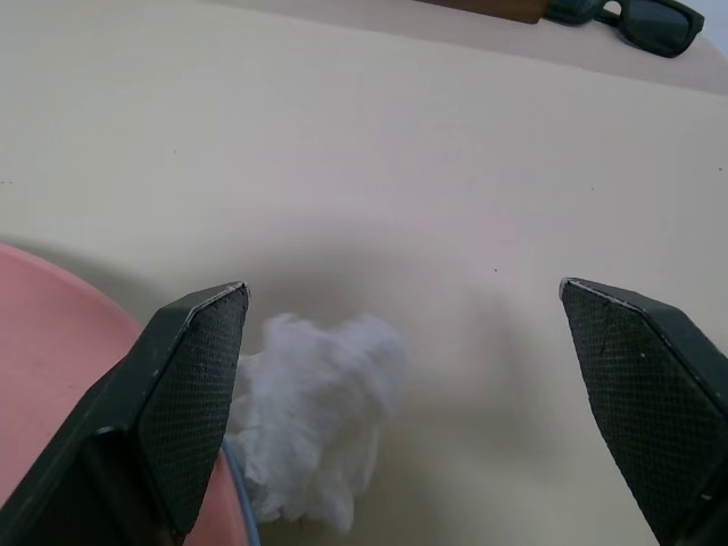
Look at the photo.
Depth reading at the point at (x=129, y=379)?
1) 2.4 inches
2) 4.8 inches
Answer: 1)
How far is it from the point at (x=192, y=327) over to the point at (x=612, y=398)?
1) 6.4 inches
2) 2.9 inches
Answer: 2)
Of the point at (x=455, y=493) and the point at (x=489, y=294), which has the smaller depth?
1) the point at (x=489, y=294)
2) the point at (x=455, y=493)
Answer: 2)
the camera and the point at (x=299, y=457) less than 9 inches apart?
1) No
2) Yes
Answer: 2)
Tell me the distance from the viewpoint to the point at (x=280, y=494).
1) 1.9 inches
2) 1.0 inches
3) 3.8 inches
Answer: 3)
